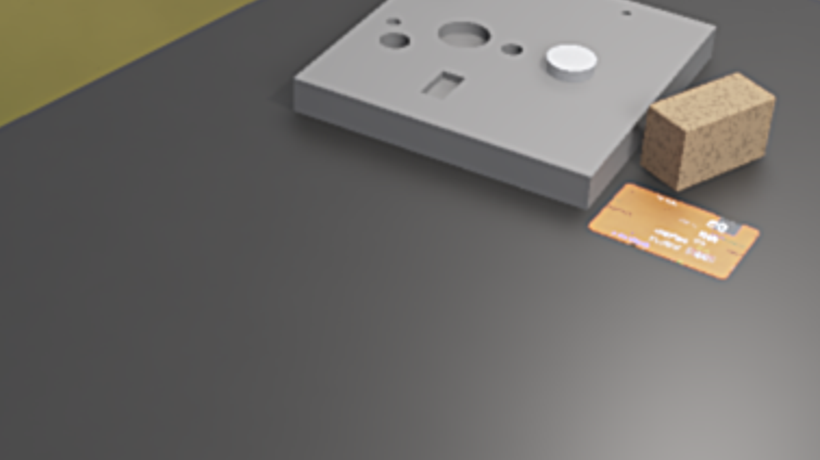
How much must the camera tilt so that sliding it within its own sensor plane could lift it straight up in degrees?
36

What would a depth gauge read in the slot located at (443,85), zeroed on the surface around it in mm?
5

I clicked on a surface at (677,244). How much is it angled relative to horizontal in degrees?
0

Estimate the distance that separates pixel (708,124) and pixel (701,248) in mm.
78

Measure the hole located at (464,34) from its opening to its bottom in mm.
9

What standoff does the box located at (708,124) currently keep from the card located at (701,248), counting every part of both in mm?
9

